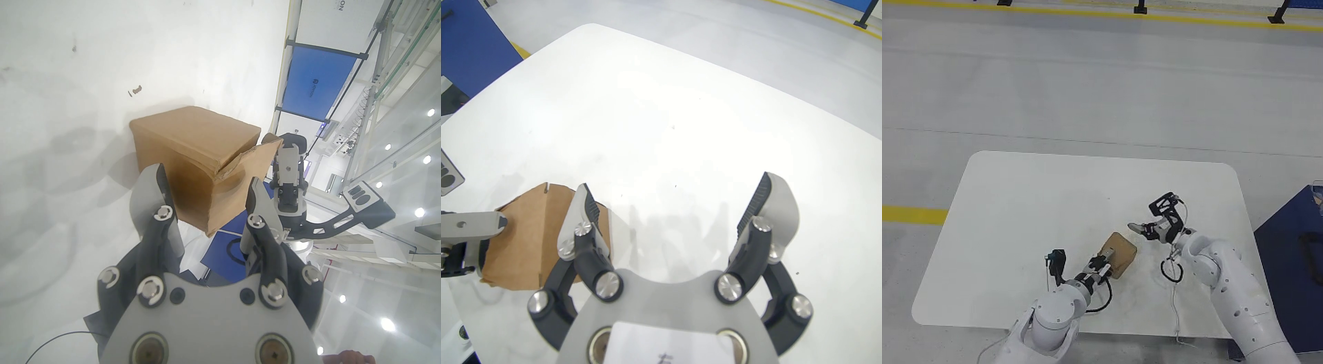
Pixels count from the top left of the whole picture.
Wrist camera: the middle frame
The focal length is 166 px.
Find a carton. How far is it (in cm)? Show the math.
Position in the image: (531, 234)
Opposite edges: (513, 289), (540, 184)
Size in the image = √((540 − 513)² + (289 − 184)²) = 108 px
Physical size ≈ 8.8 cm
Depth = focal length × physical size ÷ size in the image = 166 × 8.8 ÷ 108 = 13.5 cm
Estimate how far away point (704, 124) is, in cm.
27.9
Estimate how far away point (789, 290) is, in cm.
6.5
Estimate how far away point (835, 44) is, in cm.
142.4
